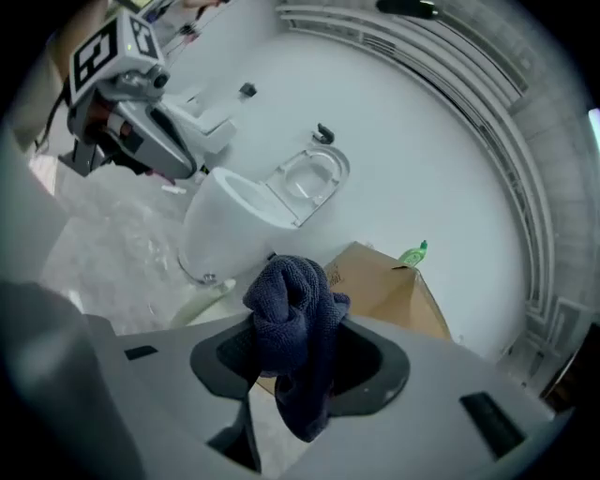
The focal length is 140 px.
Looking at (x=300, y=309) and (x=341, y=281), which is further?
(x=341, y=281)

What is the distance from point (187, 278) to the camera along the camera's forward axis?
508 millimetres

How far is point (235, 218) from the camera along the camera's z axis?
407 millimetres

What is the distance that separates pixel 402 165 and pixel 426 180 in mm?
236

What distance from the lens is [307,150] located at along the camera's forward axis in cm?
78.6

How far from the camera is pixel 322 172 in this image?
852 millimetres

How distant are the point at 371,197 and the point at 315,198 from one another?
507 millimetres

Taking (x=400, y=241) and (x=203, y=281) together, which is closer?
(x=203, y=281)

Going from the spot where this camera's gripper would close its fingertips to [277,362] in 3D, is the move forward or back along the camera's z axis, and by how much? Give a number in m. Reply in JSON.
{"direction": "back", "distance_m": 0.039}

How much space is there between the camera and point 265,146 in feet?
3.688

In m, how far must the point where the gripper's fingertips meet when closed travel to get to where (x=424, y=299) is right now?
0.348

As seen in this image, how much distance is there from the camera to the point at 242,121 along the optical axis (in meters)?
1.147

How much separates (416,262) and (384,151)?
0.921 meters

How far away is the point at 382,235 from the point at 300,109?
4.364ft

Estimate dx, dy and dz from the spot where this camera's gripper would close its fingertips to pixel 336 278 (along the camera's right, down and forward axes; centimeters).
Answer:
(16.7, 11.7, 50.5)

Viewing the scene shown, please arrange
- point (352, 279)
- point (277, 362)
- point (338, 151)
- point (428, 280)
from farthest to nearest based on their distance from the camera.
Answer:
point (428, 280)
point (338, 151)
point (352, 279)
point (277, 362)

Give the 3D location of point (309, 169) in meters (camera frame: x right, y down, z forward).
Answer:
(0.062, -0.462, 0.856)

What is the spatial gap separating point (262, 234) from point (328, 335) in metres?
0.446

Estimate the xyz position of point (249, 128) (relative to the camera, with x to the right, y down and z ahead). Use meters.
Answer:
(-0.495, -1.100, 1.139)

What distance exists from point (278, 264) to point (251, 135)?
1.537 metres

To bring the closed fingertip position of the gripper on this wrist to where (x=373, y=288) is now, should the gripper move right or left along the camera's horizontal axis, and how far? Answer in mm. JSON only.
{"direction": "right", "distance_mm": 206}

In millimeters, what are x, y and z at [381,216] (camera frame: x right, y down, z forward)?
(614, -189, 987)

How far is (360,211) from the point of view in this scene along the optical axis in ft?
3.332

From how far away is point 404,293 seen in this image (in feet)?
0.885

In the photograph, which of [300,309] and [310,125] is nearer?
[300,309]

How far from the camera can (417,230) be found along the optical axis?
3.060 feet

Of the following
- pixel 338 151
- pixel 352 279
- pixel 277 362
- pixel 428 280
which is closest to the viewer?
pixel 277 362
